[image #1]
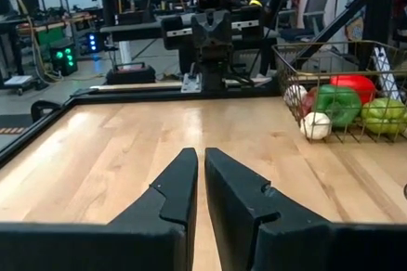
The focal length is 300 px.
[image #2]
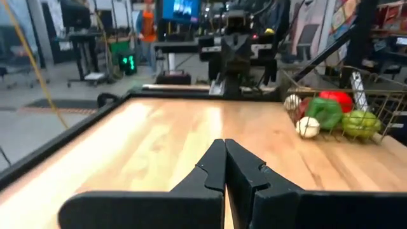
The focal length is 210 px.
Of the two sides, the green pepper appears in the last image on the right.
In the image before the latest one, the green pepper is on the right.
